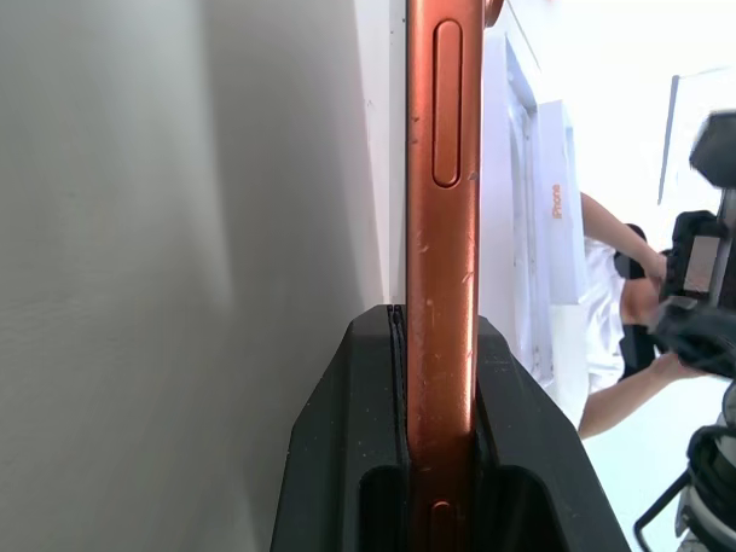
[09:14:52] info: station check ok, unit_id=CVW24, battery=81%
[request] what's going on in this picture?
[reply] a black gripper is holding an orange phone edge-on, with a white iphone box and part of a person in the bright background.
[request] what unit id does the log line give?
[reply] CVW24
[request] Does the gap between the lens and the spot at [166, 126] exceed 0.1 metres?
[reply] No.
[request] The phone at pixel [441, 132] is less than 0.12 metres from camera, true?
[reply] Yes.
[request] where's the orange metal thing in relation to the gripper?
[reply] between its black jaws
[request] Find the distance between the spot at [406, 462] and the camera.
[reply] Around 0.058 metres.
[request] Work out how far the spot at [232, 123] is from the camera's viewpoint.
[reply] Around 0.098 metres.
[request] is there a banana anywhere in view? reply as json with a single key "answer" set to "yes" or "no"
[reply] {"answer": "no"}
